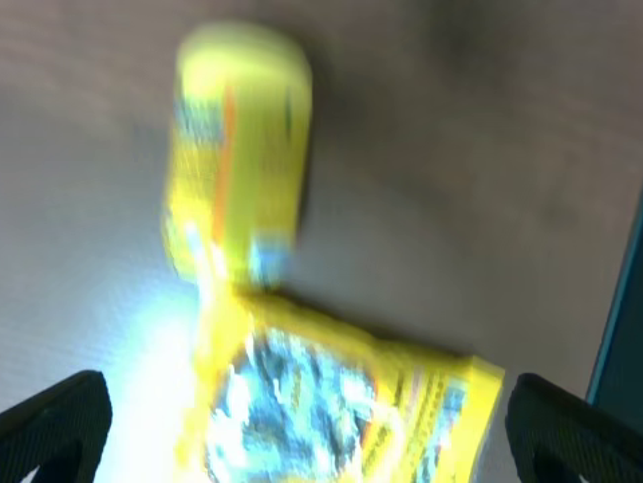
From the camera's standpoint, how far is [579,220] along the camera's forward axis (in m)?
0.24

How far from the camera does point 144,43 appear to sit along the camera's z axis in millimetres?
208

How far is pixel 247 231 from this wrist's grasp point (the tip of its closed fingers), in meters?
0.09

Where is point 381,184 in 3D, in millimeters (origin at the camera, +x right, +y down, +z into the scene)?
(30, -29, 225)

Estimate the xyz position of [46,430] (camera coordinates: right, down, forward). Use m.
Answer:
(-0.047, 0.032, 0.072)

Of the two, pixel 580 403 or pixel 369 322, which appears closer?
pixel 580 403

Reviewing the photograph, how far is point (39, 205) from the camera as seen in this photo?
21.3 centimetres

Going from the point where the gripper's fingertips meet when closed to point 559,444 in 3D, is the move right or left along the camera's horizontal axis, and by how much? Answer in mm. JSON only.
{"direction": "right", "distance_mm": 47}

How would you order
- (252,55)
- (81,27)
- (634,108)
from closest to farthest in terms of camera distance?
(252,55) → (81,27) → (634,108)

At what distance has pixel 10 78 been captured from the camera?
0.671 ft

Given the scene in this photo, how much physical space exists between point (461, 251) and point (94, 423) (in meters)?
0.19

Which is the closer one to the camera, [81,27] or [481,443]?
[81,27]

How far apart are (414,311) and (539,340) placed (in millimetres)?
73

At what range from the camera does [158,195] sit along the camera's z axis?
21.7cm

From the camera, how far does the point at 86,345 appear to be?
22.3 cm

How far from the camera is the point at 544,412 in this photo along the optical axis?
0.08 m

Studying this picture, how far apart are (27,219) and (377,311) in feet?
0.61

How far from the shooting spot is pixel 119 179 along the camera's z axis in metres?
0.21

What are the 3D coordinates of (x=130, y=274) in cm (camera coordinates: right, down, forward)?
(-9.9, 1.7, 22.0)

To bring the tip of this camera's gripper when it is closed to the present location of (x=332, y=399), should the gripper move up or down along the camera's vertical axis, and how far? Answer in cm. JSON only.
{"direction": "down", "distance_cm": 4.1}

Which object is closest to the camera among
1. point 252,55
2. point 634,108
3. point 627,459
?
point 627,459

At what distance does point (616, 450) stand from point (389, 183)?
0.17 m

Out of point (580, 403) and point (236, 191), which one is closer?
point (580, 403)

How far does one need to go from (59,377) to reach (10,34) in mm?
174

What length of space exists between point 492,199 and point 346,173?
78 millimetres

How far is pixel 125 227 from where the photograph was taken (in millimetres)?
217

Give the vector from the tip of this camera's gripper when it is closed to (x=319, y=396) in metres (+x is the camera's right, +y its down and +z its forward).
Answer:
(0.003, 0.040, 0.112)
